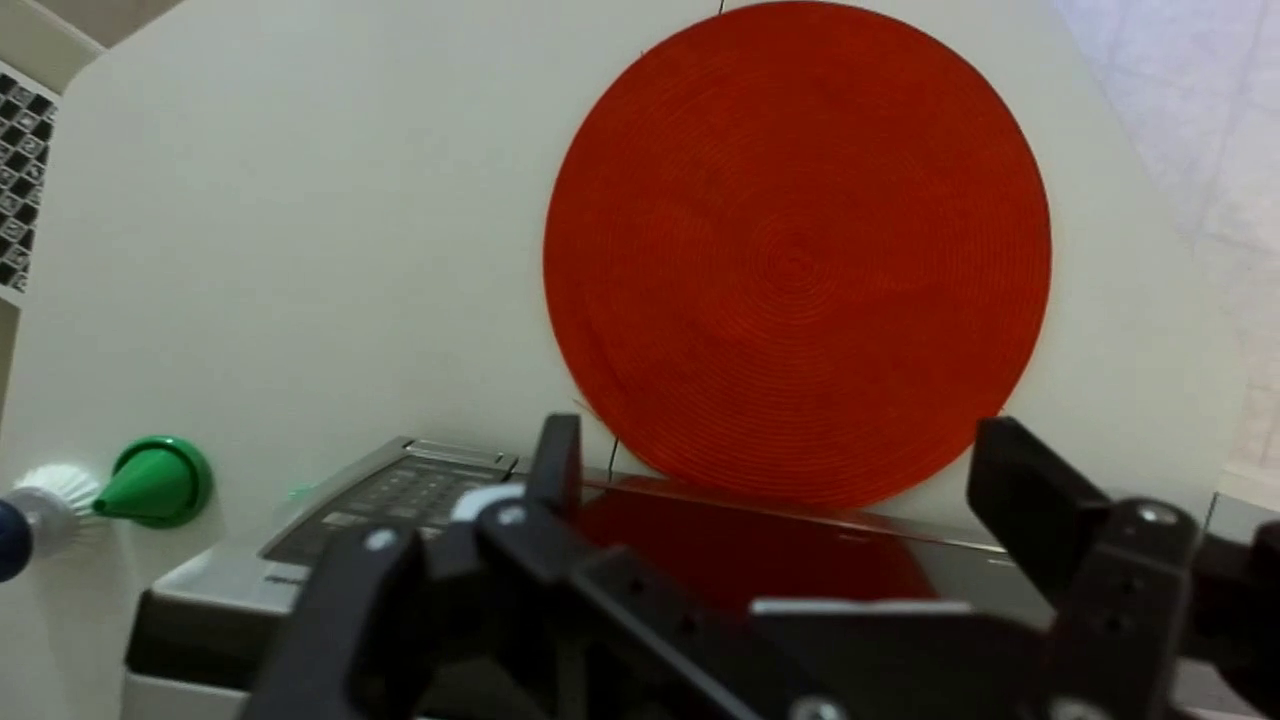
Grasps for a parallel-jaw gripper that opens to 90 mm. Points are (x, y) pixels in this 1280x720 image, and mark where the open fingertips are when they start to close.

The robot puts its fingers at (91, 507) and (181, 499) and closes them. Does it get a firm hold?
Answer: Yes

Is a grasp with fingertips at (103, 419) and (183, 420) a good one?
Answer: No

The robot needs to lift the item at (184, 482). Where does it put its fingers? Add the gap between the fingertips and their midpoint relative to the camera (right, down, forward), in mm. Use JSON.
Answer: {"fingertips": [[123, 458], [132, 536]], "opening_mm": 55, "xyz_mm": [-354, 93, 505]}

